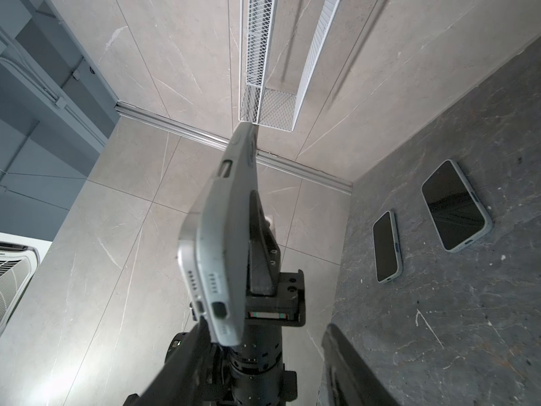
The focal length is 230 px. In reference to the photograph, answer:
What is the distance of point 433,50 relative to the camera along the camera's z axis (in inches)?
16.16

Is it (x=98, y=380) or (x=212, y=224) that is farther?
(x=98, y=380)

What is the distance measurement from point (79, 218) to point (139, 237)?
208 millimetres

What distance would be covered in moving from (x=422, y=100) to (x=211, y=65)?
1.646ft

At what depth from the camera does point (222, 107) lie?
71.2 cm

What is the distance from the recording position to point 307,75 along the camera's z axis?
410mm

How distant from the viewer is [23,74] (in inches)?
70.85

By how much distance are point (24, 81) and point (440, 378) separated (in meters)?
2.955

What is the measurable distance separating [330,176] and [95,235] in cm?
85.9

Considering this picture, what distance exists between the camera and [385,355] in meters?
0.436

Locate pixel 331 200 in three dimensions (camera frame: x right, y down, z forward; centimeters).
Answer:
(23.5, -0.7, 89.8)

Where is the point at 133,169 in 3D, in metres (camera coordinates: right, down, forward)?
(-0.504, -0.115, 0.824)

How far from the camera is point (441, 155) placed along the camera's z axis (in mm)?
448

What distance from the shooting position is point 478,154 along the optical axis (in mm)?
370

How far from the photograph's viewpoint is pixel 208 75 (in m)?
0.608

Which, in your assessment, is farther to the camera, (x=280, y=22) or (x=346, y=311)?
(x=346, y=311)

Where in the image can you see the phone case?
[232,229]

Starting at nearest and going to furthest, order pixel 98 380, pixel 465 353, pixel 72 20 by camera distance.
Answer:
pixel 465 353
pixel 72 20
pixel 98 380
